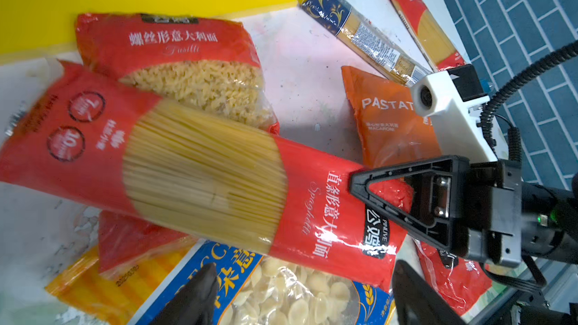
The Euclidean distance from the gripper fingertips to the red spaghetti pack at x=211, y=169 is 10.0 centimetres.
